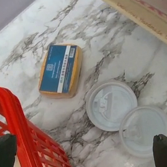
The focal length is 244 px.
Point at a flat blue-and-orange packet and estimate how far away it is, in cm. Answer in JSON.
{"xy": [59, 69], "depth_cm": 48.0}
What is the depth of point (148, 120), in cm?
42.6
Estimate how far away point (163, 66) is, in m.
0.471
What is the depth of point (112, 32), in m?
0.515
